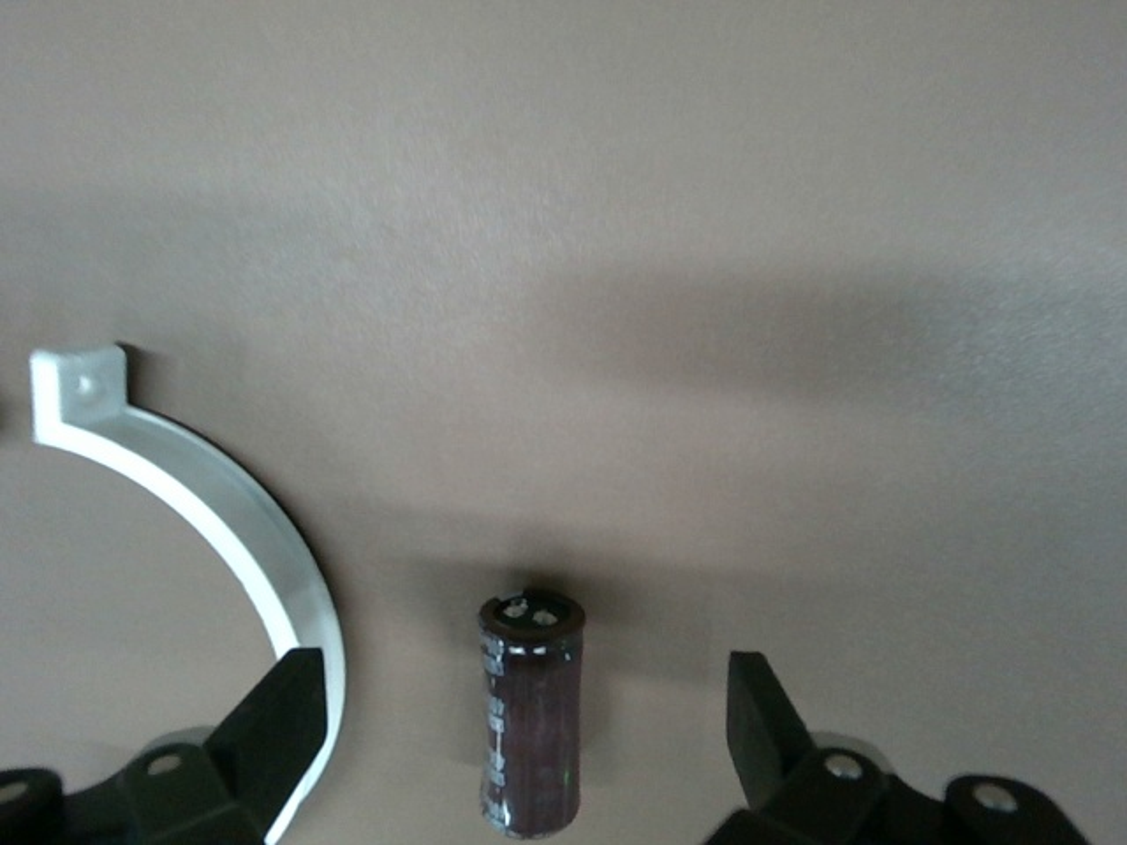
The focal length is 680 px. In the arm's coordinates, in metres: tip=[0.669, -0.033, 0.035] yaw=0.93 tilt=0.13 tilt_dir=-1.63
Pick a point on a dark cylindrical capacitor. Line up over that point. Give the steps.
Dark cylindrical capacitor: pixel (530, 710)
Going straight down, the gripper lands at: (534, 662)
Offset right in the image ≈ -0.001 m
Offset up in the image ≈ -0.013 m
Image right, in the arm's axes = (cos(yaw), sin(yaw)) = (cos(0.93), sin(0.93)) = (0.598, 0.802)
Image up, in the arm's axes = (-sin(yaw), cos(yaw)) = (-0.802, 0.598)
Move = offset right × image right + offset up × image up = -0.001 × (0.598, 0.802) + (-0.013) × (-0.802, 0.598) = (0.010, -0.009) m
Target = tip + move = (0.669, -0.033) + (0.010, -0.009) = (0.679, -0.042) m
Distance to move = √(0.010² + (-0.009)²) = 0.013 m
Lined up to begin with (within 0.02 m)? 0.013 < 0.02, so yes
